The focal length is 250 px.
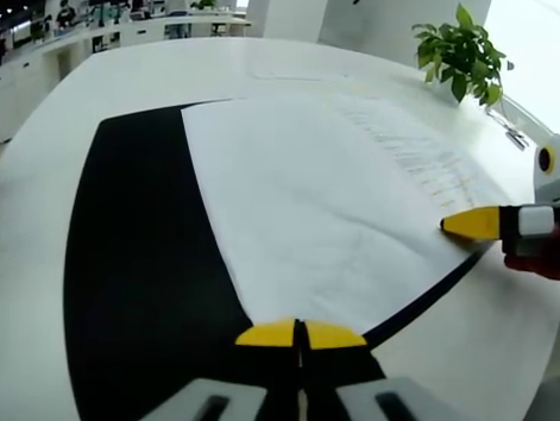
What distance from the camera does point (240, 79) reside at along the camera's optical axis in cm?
39.2

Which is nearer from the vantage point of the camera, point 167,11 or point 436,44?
point 436,44

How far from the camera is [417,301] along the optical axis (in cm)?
14.2

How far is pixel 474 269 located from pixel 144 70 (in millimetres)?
617

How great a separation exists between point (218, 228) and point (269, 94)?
26.8cm

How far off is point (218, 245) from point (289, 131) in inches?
6.27

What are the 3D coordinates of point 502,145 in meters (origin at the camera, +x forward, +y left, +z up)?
(0.498, -0.646, 0.188)

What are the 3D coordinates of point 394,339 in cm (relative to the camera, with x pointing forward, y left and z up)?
(12.3, -6.6, -7.7)

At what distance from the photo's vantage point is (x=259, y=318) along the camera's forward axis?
0.12 m

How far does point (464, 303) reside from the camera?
5.57 inches

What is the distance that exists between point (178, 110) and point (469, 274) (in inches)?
14.07

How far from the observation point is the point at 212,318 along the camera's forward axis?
4.75 inches

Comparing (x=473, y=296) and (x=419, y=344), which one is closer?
(x=419, y=344)

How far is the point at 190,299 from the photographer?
126mm

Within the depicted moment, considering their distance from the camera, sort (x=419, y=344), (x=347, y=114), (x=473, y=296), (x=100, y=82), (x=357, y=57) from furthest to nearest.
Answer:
(x=357, y=57)
(x=100, y=82)
(x=347, y=114)
(x=473, y=296)
(x=419, y=344)

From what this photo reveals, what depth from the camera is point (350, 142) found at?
0.26 metres

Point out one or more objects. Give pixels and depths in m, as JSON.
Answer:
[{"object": "potted plant", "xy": [459, 49], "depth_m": 0.550}]

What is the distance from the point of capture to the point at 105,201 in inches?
6.37
